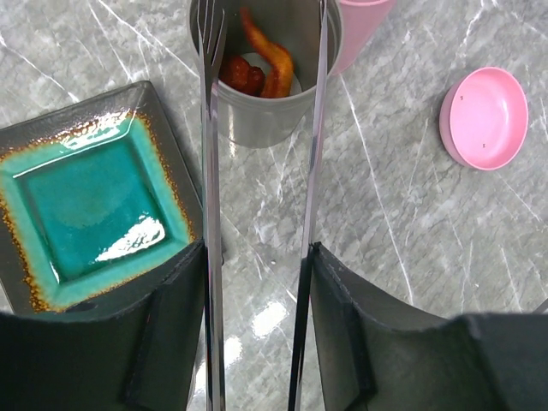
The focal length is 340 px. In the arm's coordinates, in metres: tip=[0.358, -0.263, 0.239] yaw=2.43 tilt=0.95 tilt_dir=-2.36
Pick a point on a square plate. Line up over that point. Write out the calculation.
Square plate: pixel (99, 205)
Going straight down, the gripper lands at: (246, 235)
Offset right in the image ≈ -0.153 m
Offset up in the image ≈ 0.030 m
Image right, in the arm's axes = (cos(yaw), sin(yaw)) = (cos(2.43), sin(2.43)) = (-0.757, 0.653)
Image up, in the arm's axes = (-sin(yaw), cos(yaw)) = (-0.653, -0.757)
Move = offset right · image right + offset up · image up = -0.153 · (-0.757, 0.653) + 0.030 · (-0.653, -0.757) = (0.096, -0.123) m
Target = tip + move = (0.358, -0.263) + (0.096, -0.123) = (0.454, -0.386) m
Length of the move = √(0.096² + (-0.123)²) = 0.156 m
Lined up already (within 0.02 m)? 0.156 ≥ 0.02, so no
